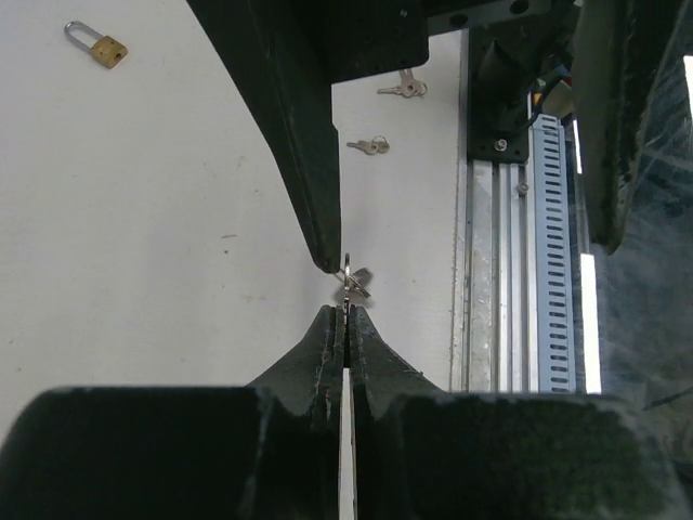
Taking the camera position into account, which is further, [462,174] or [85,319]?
[462,174]

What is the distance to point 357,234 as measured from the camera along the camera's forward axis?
0.441 m

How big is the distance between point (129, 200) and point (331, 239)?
0.369m

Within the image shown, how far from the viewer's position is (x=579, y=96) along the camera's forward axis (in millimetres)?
126

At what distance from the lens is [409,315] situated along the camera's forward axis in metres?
0.422

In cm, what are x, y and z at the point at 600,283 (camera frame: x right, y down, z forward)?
(27.1, 2.0, 44.9)

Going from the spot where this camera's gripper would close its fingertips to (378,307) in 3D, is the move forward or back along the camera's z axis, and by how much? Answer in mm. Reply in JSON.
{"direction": "forward", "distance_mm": 273}

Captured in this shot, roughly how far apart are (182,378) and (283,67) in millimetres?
344

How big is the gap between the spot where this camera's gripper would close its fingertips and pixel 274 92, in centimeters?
7.6

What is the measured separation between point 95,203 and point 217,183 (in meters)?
0.123

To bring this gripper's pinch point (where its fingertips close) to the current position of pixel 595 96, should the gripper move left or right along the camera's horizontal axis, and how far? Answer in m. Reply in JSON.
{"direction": "right", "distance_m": 0.065}

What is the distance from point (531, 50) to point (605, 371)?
0.321 meters

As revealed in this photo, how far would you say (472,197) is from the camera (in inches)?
18.33

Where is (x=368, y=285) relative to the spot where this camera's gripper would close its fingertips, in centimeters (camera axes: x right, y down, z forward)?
(2.2, 0.3, 27.9)

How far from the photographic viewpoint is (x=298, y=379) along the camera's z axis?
83 mm

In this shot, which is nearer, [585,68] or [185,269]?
[585,68]

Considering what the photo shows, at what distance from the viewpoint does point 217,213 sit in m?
0.436

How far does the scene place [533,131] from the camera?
0.497 metres

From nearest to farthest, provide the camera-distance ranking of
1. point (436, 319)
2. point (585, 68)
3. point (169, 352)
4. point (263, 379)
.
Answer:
point (263, 379)
point (585, 68)
point (169, 352)
point (436, 319)

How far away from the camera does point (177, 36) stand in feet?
1.613

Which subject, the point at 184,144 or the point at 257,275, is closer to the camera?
the point at 257,275

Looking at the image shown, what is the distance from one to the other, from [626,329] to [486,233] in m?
0.175

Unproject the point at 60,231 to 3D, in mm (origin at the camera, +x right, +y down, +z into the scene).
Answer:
(-286, -33, 418)

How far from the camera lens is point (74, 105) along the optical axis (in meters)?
0.457

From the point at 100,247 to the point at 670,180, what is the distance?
0.634m

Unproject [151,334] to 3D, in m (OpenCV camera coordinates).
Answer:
(-0.185, 0.066, 0.398)

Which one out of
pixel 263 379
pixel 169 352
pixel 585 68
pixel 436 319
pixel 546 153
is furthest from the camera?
pixel 546 153
